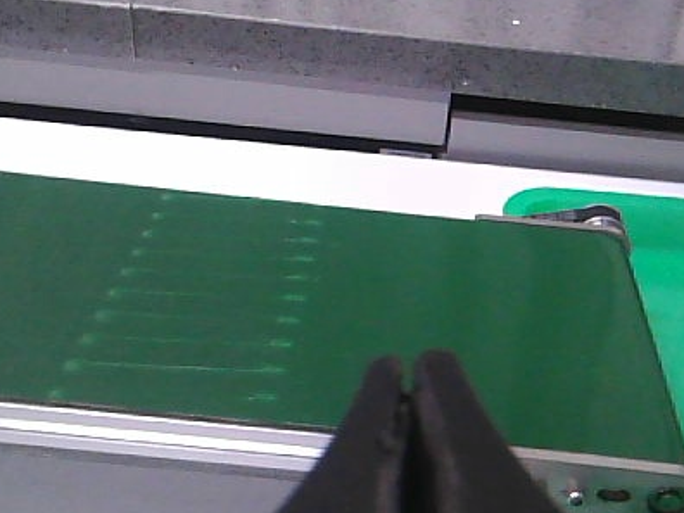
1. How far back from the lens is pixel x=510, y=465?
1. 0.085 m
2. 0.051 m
1.
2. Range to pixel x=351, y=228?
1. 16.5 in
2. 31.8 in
1.
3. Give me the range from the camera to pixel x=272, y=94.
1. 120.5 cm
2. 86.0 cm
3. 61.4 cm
3.
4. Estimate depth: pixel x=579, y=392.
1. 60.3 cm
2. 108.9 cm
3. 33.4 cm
3.
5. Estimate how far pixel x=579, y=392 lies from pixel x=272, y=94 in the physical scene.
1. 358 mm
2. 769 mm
1.
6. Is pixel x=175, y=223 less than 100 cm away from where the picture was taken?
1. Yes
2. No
1.
